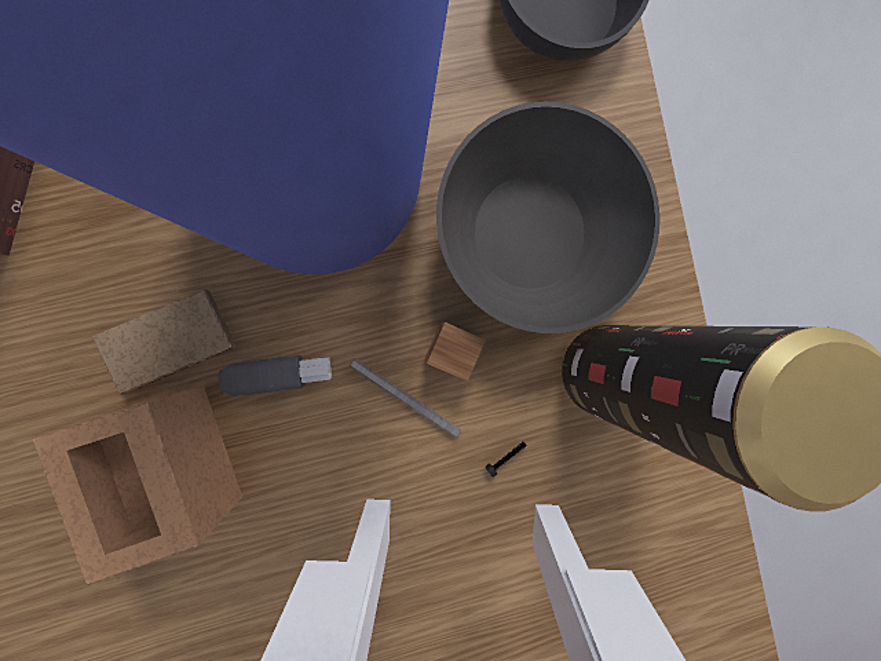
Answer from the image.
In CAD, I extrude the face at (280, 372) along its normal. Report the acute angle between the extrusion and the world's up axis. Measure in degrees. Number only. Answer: 2
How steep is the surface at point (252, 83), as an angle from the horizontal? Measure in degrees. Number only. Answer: 90
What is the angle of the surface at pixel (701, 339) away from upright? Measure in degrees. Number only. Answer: 0
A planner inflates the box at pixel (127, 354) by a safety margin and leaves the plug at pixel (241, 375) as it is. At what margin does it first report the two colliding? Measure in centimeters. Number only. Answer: 0.8
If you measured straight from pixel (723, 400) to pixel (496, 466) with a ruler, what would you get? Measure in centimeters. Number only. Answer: 13.9
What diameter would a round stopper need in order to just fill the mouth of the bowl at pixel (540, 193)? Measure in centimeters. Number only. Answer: 10.7
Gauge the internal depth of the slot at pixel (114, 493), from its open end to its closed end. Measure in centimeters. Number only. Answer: 1.9
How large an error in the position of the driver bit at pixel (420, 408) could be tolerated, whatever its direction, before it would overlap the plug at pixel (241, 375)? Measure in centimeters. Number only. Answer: 1.0
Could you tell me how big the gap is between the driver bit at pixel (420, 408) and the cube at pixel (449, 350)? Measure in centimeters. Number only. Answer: 2.1
